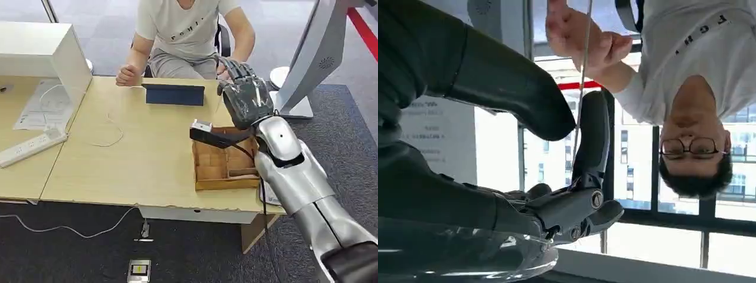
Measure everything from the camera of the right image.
estimated 3D distance, the point at (x=663, y=21) to the point at (x=466, y=131): 106.0 in
estimated 3D distance, the point at (x=669, y=58) to the point at (x=490, y=16): 34.1 in
estimated 3D distance, the point at (x=706, y=80) to the point at (x=646, y=52): 8.3 in
nearer to lens (the point at (x=669, y=58) / the point at (x=490, y=16)): the point at (x=669, y=58)
estimated depth of the point at (x=706, y=80): 29.7 in
